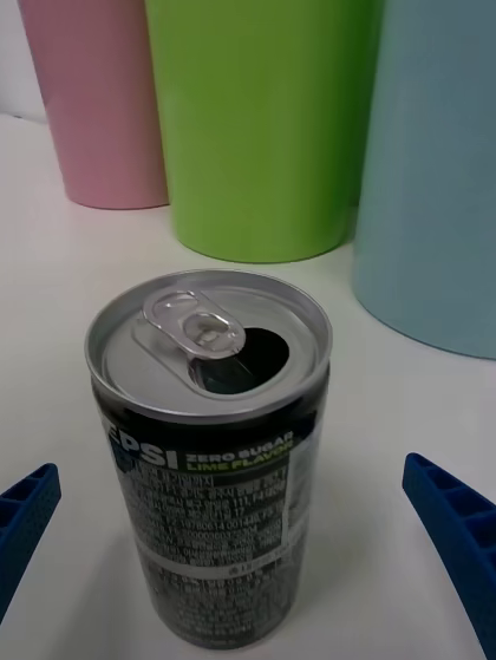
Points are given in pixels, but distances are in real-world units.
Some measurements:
| Euclidean point (275, 533)–point (76, 332) | 8.2 inches. |
| point (485, 31) depth | 7.3 inches. |
| distance camera to point (275, 533) | 4.3 inches. |
| lens-to-point (19, 393) distance | 9.2 inches. |
| point (150, 100) camera depth | 15.0 inches. |
